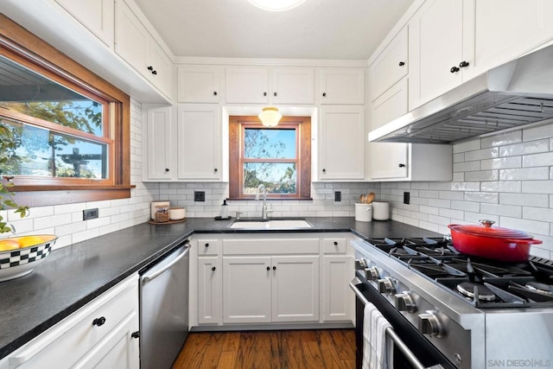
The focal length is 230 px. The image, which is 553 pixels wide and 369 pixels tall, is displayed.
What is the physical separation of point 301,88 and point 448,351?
2.15 meters

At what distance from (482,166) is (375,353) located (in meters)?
1.23

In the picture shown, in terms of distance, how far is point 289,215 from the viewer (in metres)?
2.55

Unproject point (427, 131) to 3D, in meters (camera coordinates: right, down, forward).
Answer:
(0.86, -0.30, 1.32)

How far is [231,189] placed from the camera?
8.63 ft

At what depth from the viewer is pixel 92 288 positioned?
0.85 m

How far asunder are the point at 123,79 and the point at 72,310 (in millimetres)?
1580

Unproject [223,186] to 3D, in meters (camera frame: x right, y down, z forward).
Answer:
(-0.58, 0.02, 2.53)

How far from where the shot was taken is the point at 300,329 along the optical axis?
1.99m

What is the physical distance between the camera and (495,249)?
101 centimetres

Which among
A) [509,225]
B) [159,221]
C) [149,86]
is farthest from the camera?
[159,221]

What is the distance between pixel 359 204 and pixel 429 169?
0.75m

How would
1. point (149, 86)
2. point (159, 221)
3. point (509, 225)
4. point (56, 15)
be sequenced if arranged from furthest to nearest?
point (159, 221) > point (149, 86) > point (509, 225) > point (56, 15)

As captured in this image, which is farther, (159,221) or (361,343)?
(159,221)

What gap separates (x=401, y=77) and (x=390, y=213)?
130 centimetres

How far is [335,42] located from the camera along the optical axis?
2.00m

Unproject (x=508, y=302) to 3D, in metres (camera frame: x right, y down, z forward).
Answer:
(0.67, 0.34, 0.67)

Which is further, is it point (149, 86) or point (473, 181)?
point (149, 86)

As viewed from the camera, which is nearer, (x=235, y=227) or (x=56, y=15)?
(x=56, y=15)

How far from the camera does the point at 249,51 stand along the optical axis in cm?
211

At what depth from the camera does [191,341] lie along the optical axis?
186cm

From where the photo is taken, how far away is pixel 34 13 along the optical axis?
102cm

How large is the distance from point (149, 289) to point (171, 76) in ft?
6.03
